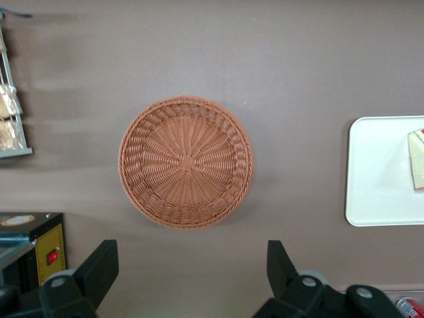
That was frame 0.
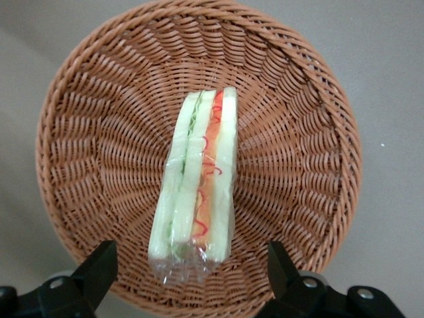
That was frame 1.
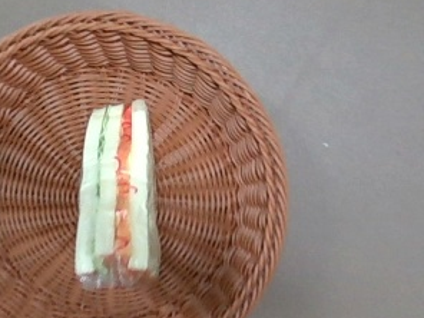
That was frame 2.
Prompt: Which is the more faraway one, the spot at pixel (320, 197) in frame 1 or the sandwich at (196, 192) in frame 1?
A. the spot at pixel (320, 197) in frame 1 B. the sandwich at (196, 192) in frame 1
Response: A.

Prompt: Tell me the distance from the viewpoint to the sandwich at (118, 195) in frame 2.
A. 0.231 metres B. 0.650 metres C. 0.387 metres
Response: C.

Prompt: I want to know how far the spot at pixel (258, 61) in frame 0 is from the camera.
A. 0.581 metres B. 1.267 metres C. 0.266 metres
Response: A.

